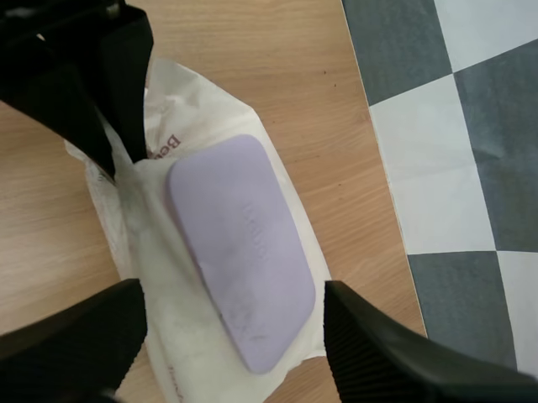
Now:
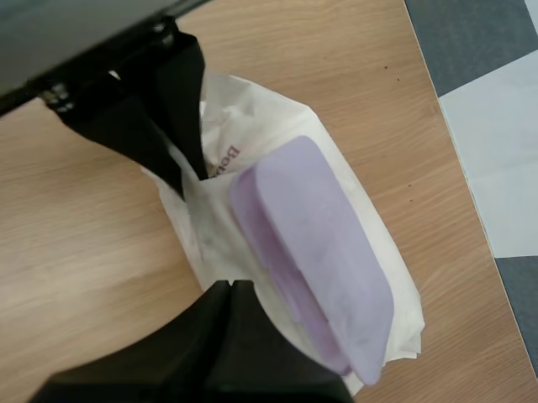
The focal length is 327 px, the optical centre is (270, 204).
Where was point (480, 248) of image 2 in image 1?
[396, 245]
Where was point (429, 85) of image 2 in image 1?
[362, 93]
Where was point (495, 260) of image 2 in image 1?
[407, 257]
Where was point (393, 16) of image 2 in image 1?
[335, 25]
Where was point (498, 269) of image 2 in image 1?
[410, 264]
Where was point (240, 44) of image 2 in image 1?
[186, 29]
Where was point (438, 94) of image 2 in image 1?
[369, 103]
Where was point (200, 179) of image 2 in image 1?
[133, 162]
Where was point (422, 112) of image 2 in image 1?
[354, 117]
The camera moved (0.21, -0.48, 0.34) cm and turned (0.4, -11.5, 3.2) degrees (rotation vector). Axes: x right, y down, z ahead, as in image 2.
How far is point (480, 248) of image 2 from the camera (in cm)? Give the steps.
Match in image 1: (396, 245)
Lens distortion: small
Without the rotation = (396, 245) rotated by (-0.4, 11.5, -3.2) degrees = (482, 242)
Shift in y = 242 − 248 = -6 px, too small to triangulate
Depth ≈ 29.3 cm
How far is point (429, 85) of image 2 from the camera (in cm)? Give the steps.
Match in image 1: (362, 93)
Lens distortion: small
Without the rotation = (362, 93) rotated by (-0.4, 11.5, -3.2) degrees = (431, 80)
Shift in y = 80 − 85 = -5 px, too small to triangulate
Depth ≈ 29.6 cm
